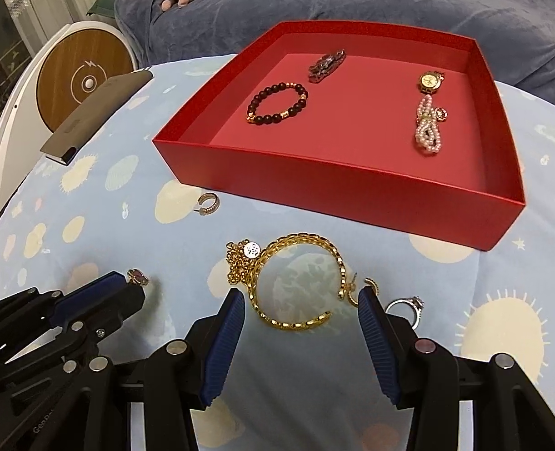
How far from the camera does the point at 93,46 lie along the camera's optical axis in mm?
717

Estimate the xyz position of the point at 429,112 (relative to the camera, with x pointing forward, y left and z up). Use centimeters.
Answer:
(19.6, -12.6, 9.5)

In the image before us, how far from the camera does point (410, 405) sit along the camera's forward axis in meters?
0.059

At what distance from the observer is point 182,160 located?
19.2cm

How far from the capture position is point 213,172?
0.188 m

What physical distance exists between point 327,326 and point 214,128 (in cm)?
19.6

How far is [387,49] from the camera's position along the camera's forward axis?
0.855 ft

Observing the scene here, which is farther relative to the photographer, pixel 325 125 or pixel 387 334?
pixel 325 125

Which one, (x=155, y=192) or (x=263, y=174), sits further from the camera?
(x=155, y=192)

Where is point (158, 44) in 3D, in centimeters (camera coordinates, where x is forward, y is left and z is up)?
(85.1, 48.0, 69.3)

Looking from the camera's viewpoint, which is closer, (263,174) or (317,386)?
(317,386)

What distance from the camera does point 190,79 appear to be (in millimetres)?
344

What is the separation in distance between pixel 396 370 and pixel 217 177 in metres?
0.165

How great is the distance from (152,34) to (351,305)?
1.185 meters

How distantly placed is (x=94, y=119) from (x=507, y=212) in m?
0.490

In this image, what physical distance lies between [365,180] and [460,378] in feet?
0.334

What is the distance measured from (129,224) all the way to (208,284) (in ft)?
0.338

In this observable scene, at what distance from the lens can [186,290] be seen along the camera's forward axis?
172 millimetres

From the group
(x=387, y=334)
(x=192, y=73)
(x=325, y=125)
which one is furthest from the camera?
(x=192, y=73)

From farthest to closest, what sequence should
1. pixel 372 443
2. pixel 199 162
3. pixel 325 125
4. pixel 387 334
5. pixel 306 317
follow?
pixel 325 125
pixel 199 162
pixel 306 317
pixel 372 443
pixel 387 334

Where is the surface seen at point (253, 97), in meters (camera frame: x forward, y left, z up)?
(0.262, 0.026, 0.128)

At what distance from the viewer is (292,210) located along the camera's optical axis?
187mm

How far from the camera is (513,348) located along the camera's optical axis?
0.103 meters
